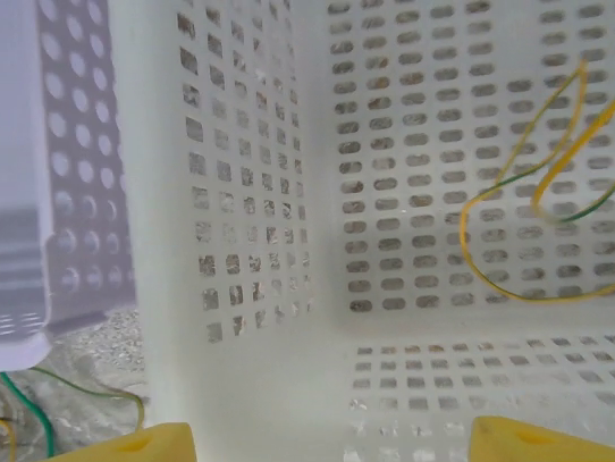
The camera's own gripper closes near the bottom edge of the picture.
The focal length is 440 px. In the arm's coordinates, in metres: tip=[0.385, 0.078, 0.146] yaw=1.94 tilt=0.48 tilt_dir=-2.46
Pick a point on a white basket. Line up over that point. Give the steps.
White basket: at (329, 346)
Going straight down, the gripper lands at: (365, 359)
Gap right in the picture ~ -0.017 m
Gap up in the picture ~ 0.003 m
Picture right, in the arm's axes = (cos(yaw), sin(yaw)) = (cos(1.94), sin(1.94)) = (-0.361, 0.933)
Picture up, in the arm's axes = (-sin(yaw), cos(yaw)) = (-0.933, -0.361)
Move = gap right * picture right + gap up * picture up = -0.017 * (-0.361, 0.933) + 0.003 * (-0.933, -0.361) = (0.003, -0.017) m
Goal = tip + move = (0.385, 0.078) + (0.003, -0.017) = (0.388, 0.061) m
Length of the move = sqrt(0.003**2 + (-0.017)**2) = 0.017 m
Lined up before the move (within 0.02 m)? 0.017 < 0.02, so yes
